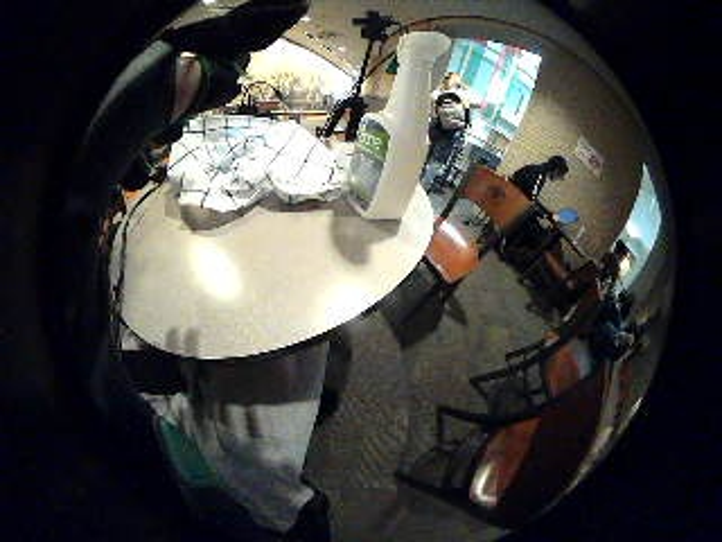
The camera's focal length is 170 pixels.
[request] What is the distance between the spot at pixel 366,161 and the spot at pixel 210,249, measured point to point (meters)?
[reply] The Euclidean distance from the spot at pixel 366,161 to the spot at pixel 210,249 measures 0.213 metres.
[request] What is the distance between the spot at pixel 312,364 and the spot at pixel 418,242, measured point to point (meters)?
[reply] The Euclidean distance from the spot at pixel 312,364 to the spot at pixel 418,242 measures 0.260 metres.
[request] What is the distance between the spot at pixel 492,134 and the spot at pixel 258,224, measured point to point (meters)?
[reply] The Euclidean distance from the spot at pixel 492,134 to the spot at pixel 258,224 measures 3.696 metres.
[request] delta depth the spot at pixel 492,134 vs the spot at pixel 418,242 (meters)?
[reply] Relative to the spot at pixel 418,242, the spot at pixel 492,134 is further back by 1.815 metres.
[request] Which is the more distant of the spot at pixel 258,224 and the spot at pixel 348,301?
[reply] Of the spot at pixel 258,224 and the spot at pixel 348,301, the more remote from the camera is the spot at pixel 258,224.
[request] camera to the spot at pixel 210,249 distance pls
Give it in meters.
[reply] The spot at pixel 210,249 is at a depth of 0.151 metres.
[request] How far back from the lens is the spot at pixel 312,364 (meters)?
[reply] From the look of it, the spot at pixel 312,364 is 0.253 metres from the camera.
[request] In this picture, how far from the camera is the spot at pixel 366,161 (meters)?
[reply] From the viewpoint of this photo, the spot at pixel 366,161 is 0.192 metres away.
